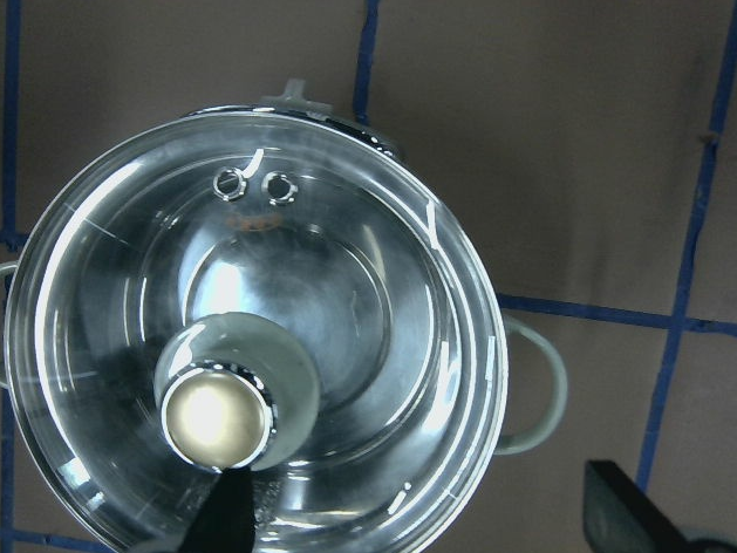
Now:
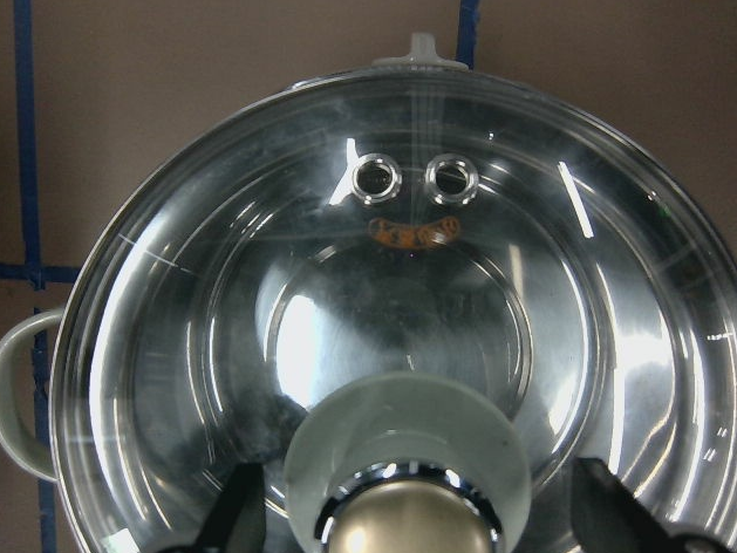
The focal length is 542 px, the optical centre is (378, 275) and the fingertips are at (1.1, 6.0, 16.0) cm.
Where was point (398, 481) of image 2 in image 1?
[221, 373]
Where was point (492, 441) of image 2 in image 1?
[292, 361]
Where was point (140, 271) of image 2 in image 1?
[79, 232]
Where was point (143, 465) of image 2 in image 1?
[72, 371]
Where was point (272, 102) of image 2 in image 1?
[169, 126]
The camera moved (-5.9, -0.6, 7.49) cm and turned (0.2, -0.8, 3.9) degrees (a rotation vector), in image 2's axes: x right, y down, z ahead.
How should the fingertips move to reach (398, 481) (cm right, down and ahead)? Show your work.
Same point in image 1: (221, 373)
Lens distortion: small
With the camera's turn undone = (221, 373) rotated by (-0.2, 0.8, -3.9) degrees = (236, 385)
Parallax in x = 236 - 398 = -162 px
Pixels from centre = 236 - 378 = -142 px
Depth = (focal length * move right - pixels from centre * move ahead) / parallax = (542 * (-5.9) - (-142) * 7.49) / (-162) = (-3197.8 - (-1063.58)) / (-162) = -2134.22 / (-162) = 13.2 cm
Right of the camera = (x - centre x) * depth / focal length = (398 - 378) * 13.2 / 542 = 0.5 cm
Down from the camera = (y - centre y) * depth / focal length = (481 - 275) * 13.2 / 542 = 5.0 cm
Offset = (right, down, depth) - fingertips = (0.5, 5.0, 13.2) - (1.1, 6.0, 16.0) = (-0.6, -1.0, -2.8) cm
Between the fingers? maybe
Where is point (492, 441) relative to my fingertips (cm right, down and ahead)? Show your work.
Same point in image 1: (292, 361)
Lens distortion: small
With the camera's turn undone = (292, 361) rotated by (-0.2, 0.8, -3.9) degrees = (306, 368)
Parallax in x = 306 - 492 = -186 px
Pixels from centre = 306 - 378 = -72 px
Depth = (focal length * move right - pixels from centre * move ahead) / parallax = (542 * (-5.9) - (-72) * 7.49) / (-186) = (-3197.8 - (-539.28)) / (-186) = -2658.52 / (-186) = 14.3 cm
Right of the camera = (x - centre x) * depth / focal length = (492 - 378) * 14.3 / 542 = 3.0 cm
Down from the camera = (y - centre y) * depth / focal length = (441 - 275) * 14.3 / 542 = 4.4 cm
Offset = (right, down, depth) - fingertips = (3.0, 4.4, 14.3) - (1.1, 6.0, 16.0) = (1.9, -1.6, -1.7) cm
Between the fingers? maybe
